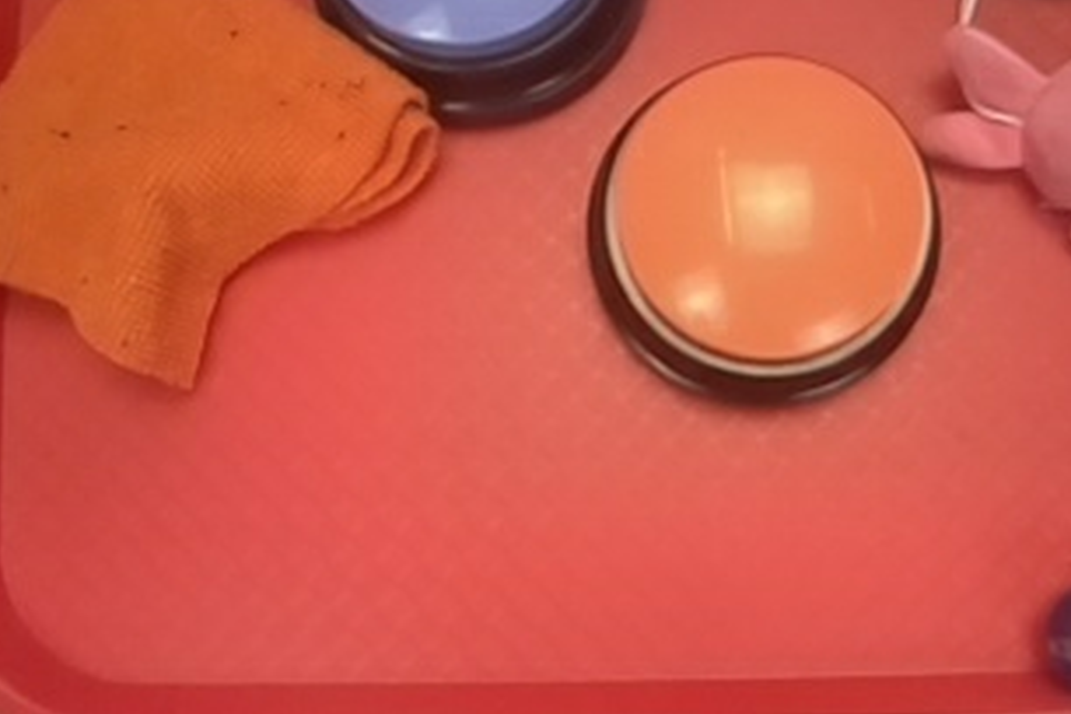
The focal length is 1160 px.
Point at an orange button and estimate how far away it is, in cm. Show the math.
Pixel: (764, 215)
Edges: (589, 229), (939, 229)
Span in the image = 939 − 589 = 350 px
Physical span ≈ 8.2 cm
Distance from the camera = focal length × physical span ÷ span in the image = 1160 × 8.2 ÷ 350 = 27.2 cm
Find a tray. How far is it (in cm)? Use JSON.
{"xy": [512, 582], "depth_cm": 29.1}
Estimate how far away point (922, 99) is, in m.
0.303
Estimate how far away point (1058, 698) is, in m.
0.285
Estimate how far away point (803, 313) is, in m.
0.263
